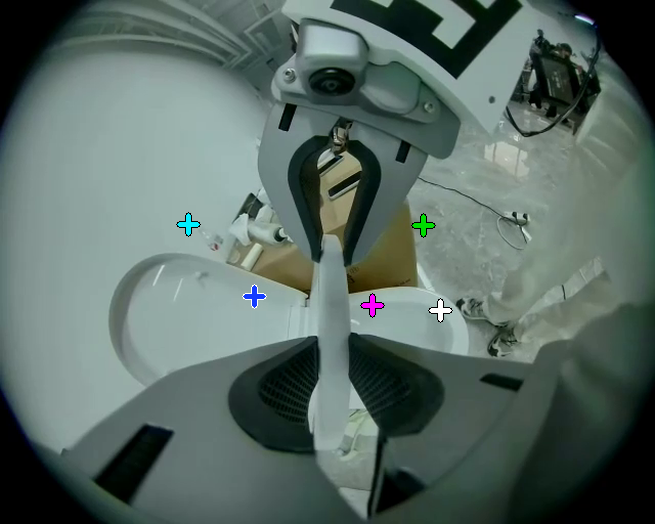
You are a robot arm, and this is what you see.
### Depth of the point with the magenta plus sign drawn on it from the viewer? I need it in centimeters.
46.9 centimetres

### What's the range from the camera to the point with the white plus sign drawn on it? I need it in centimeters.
36.0 centimetres

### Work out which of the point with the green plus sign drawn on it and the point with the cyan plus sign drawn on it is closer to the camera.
the point with the cyan plus sign drawn on it

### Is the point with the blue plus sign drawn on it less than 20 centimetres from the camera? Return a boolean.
false

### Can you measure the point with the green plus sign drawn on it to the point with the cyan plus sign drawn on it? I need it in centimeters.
135.6 centimetres

